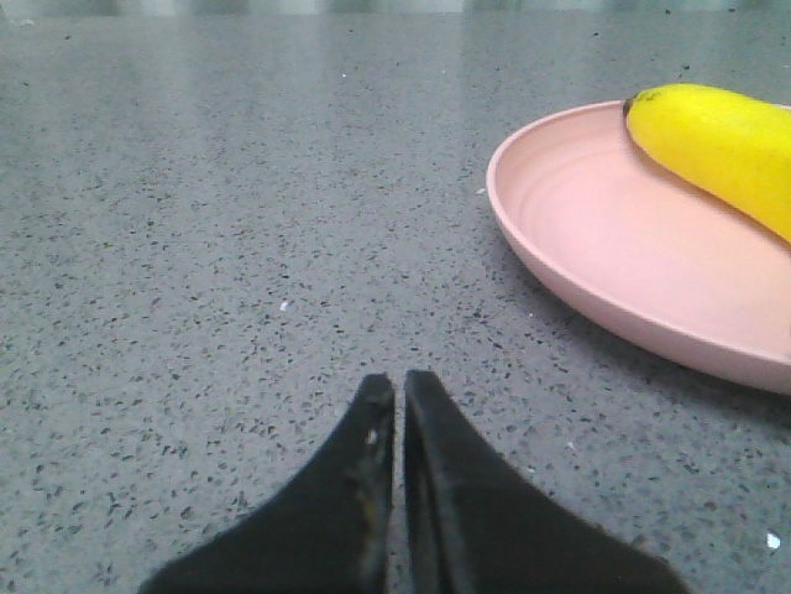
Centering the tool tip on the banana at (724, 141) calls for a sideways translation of 0.132 meters to the right.
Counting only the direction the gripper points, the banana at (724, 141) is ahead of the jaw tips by 0.147 meters.
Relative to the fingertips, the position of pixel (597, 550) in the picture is lower.
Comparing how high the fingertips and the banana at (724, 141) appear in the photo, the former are lower.
